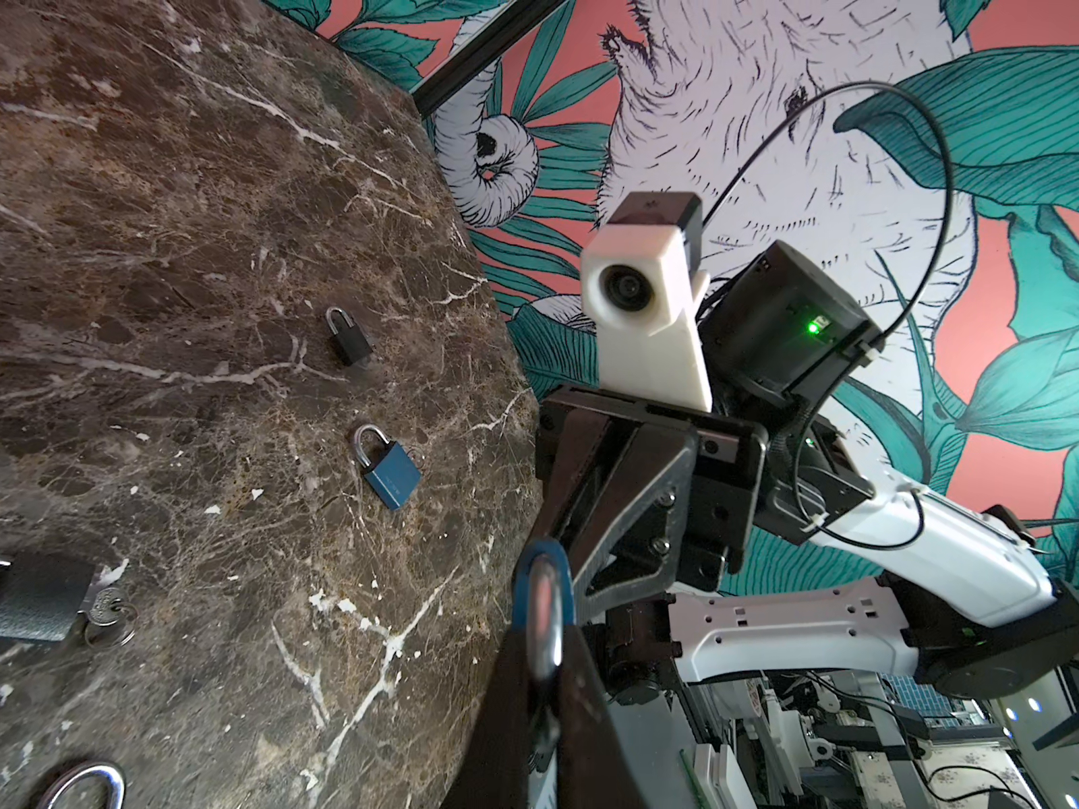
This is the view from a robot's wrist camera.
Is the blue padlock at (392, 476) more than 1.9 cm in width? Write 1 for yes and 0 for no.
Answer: 1
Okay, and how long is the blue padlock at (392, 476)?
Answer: It measures roughly 7.2 cm.
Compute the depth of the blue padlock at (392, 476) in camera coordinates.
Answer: Around 39.1 cm.
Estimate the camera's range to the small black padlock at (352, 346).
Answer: The camera is 40.8 cm from the small black padlock at (352, 346).
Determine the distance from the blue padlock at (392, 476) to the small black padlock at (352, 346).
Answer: Just about 11.5 cm.
